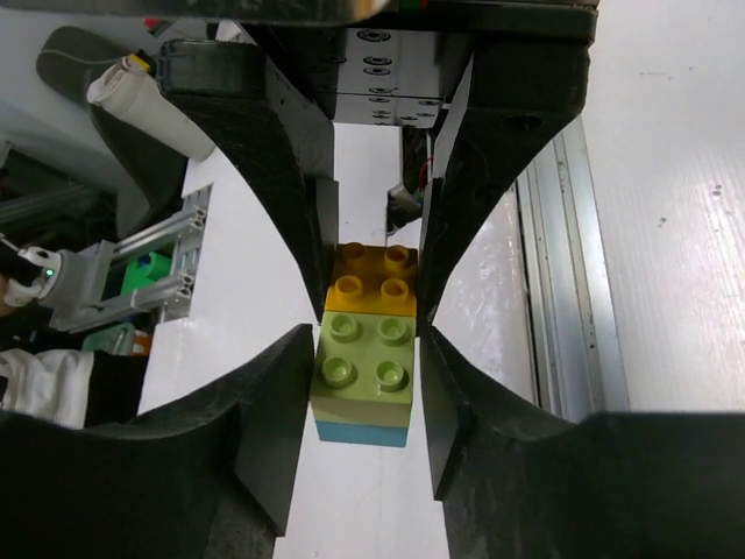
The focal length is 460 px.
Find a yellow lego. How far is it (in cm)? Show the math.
Pixel: (374, 278)
Edges: (332, 276), (414, 282)
Span in the image = sqrt((414 - 332)^2 + (282 - 276)^2) = 82 px
Actual span: about 3.0 cm
Depth = focal length * actual span / span in the image = 460 * 3.0 / 82 = 16.8 cm
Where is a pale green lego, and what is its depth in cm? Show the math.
Pixel: (363, 377)
Edges: (359, 424), (368, 314)
Span in the image = sqrt((368 - 359)^2 + (424 - 314)^2) = 110 px
Actual span: about 3.6 cm
Depth = focal length * actual span / span in the image = 460 * 3.6 / 110 = 15.1 cm
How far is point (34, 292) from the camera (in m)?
0.815
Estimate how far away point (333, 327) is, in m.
0.149
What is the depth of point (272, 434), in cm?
9.4
